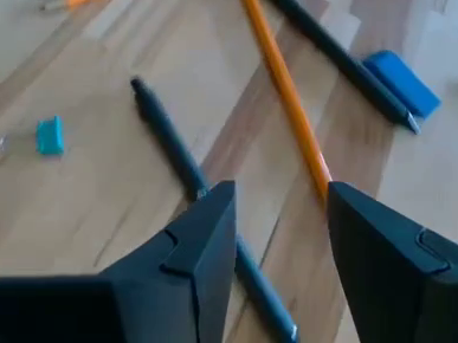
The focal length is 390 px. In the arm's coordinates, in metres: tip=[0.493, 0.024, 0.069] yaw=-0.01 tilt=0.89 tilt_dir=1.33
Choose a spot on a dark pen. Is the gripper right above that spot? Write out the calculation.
Dark pen: pixel (175, 148)
Spot straight below the gripper: (230, 247)
Gap right in the image ~ -0.028 m
Gap up in the image ~ 0.042 m
Image right, in the arm's axes = (cos(yaw), sin(yaw)) = (cos(-0.01), sin(-0.01)) = (1.000, -0.010)
Image up, in the arm's axes = (-sin(yaw), cos(yaw)) = (0.010, 1.000)
Move = gap right * image right + gap up * image up = -0.028 * (1.000, -0.010) + 0.042 * (0.010, 1.000) = (-0.028, 0.042) m
Goal = tip + move = (0.493, 0.024) + (-0.028, 0.042) = (0.465, 0.066) m
Distance to move = sqrt((-0.028)**2 + 0.042**2) = 0.050 m
Lined up (within 0.02 m)? 0.050 >= 0.02, so no
